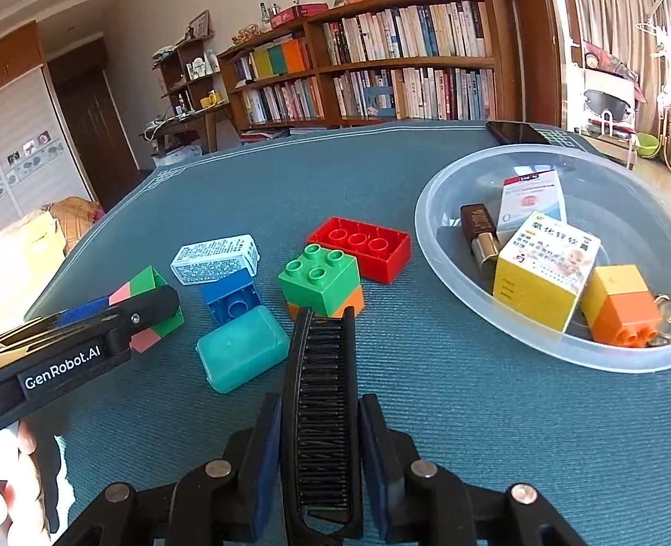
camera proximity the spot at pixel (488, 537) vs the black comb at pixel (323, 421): spot at pixel (488, 537)
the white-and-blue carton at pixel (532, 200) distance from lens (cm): 19.6
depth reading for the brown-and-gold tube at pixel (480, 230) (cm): 20.6
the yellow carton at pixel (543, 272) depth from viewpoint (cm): 13.3
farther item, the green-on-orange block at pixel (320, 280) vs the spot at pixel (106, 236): spot at pixel (106, 236)
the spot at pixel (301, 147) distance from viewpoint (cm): 49.2
